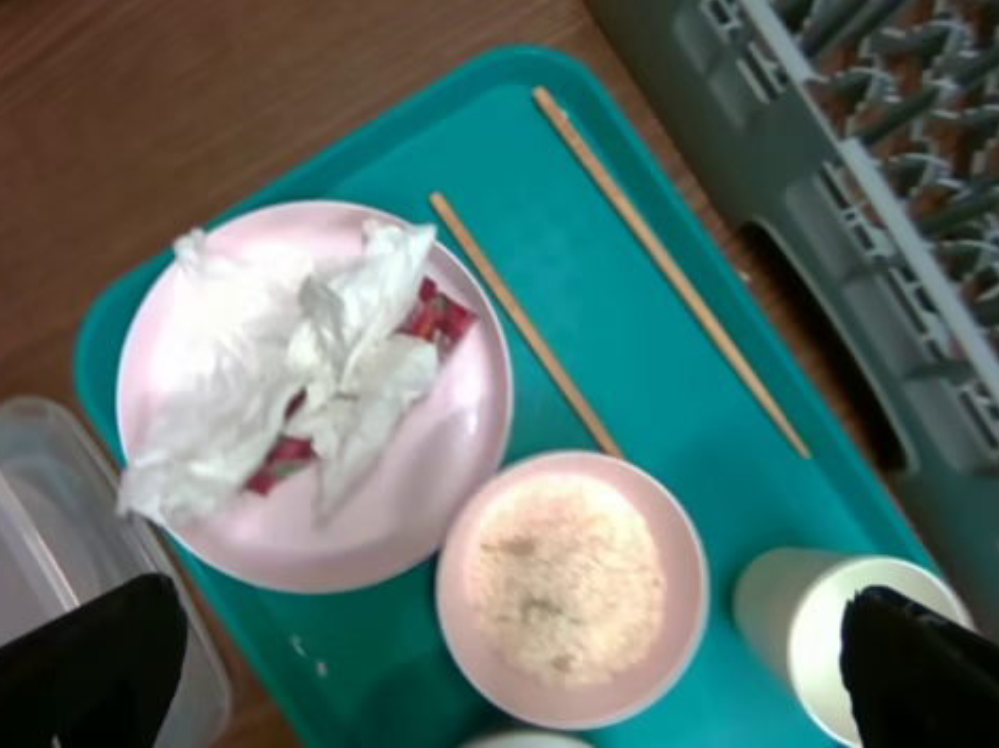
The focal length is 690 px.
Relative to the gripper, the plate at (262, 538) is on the left.
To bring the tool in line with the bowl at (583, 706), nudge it right.
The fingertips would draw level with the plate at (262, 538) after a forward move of 8 inches.
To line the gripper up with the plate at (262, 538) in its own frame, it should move 5 inches to the left and 6 inches down.
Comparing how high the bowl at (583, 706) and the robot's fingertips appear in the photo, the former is lower.
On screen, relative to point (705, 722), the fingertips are higher.
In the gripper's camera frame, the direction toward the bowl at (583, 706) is down.
